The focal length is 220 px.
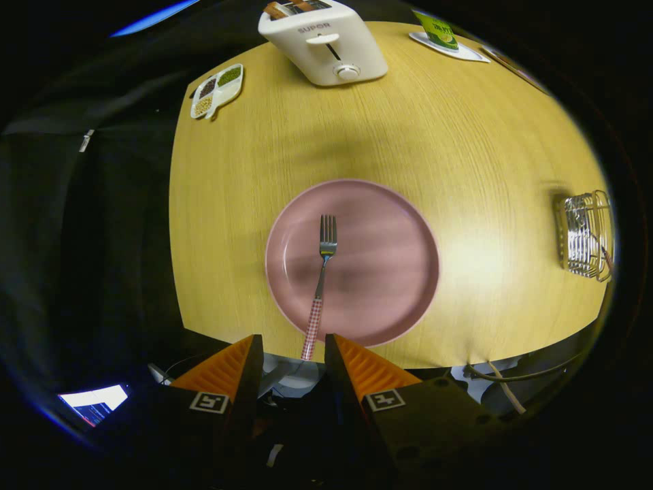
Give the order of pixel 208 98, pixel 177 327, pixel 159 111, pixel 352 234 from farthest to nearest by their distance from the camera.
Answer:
1. pixel 177 327
2. pixel 159 111
3. pixel 208 98
4. pixel 352 234

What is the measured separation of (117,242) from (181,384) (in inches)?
36.06

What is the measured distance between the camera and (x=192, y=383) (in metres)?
0.07

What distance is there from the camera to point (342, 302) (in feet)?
0.88

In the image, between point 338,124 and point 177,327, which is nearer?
point 338,124

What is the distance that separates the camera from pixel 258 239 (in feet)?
1.05

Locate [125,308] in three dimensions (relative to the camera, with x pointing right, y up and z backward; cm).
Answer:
(-82.6, -30.2, -60.8)

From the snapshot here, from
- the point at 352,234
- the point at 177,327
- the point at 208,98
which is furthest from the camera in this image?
the point at 177,327

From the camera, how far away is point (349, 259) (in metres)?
0.26

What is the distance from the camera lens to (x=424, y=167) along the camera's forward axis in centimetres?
23.0

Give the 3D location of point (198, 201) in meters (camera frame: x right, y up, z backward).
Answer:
(-0.243, 0.101, -0.371)

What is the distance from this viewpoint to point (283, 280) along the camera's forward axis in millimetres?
286

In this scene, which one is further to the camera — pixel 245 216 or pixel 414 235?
pixel 245 216

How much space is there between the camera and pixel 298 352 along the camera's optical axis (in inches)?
11.97

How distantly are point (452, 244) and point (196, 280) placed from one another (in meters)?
0.44

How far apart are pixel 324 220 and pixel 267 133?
0.20 meters

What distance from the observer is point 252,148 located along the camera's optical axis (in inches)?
12.50

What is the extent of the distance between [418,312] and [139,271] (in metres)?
0.98

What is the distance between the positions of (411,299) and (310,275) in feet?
0.42

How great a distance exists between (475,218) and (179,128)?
0.65 meters

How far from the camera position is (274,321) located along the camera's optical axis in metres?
0.32

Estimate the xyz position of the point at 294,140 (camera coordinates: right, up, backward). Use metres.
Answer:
(-0.041, 0.175, -0.289)

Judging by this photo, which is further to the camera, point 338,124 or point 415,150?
point 338,124
